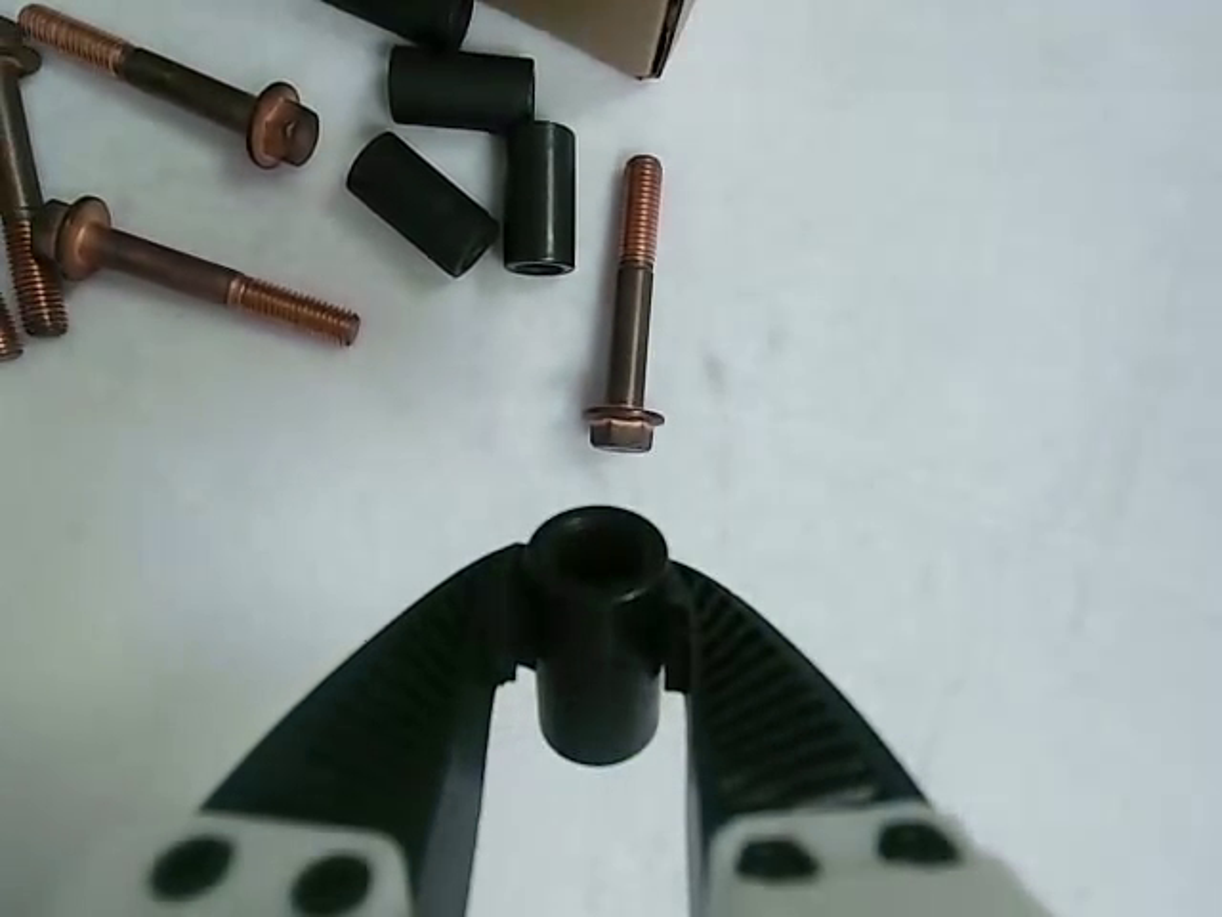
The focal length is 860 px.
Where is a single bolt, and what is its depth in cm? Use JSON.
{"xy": [634, 306], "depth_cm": 21.3}
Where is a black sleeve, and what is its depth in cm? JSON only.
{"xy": [598, 679], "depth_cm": 12.1}
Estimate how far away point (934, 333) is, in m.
0.227
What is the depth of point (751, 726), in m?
0.096
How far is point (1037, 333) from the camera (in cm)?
22.9
